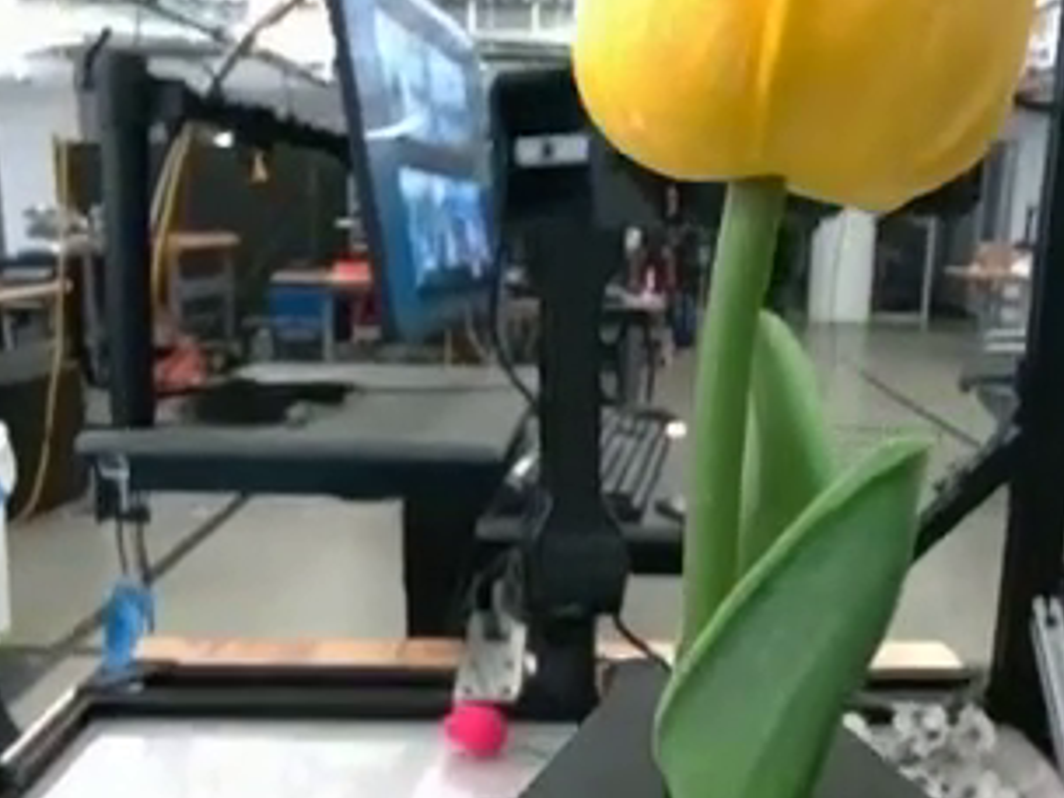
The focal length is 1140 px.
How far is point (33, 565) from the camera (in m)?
3.83
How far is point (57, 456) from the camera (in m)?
4.20
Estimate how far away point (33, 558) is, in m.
3.90
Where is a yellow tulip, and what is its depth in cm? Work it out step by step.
Position in the image: (799, 54)
Edge pixels: (575, 42), (1027, 42)
Apparent size = 1027 - 575 = 452 px
Actual size ≈ 3.4 cm
Distance from the camera = focal length × actual size / apparent size = 1140 × 3.4 / 452 = 8.6 cm
